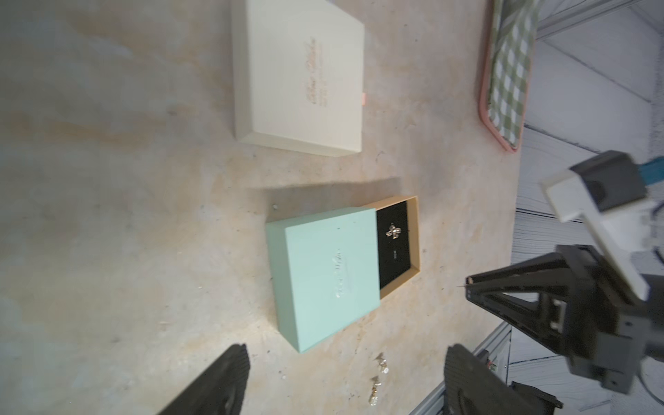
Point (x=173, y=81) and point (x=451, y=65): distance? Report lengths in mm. ~366 mm
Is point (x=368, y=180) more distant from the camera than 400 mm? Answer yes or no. no
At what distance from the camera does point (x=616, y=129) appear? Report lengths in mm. ~534 mm
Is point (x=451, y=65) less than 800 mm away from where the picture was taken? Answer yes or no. yes
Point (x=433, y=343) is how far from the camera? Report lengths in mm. ~384 mm
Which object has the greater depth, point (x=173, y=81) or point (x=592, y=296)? point (x=592, y=296)
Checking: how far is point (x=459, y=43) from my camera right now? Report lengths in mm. ~357 mm
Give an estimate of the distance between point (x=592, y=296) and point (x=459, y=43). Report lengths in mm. ~363 mm
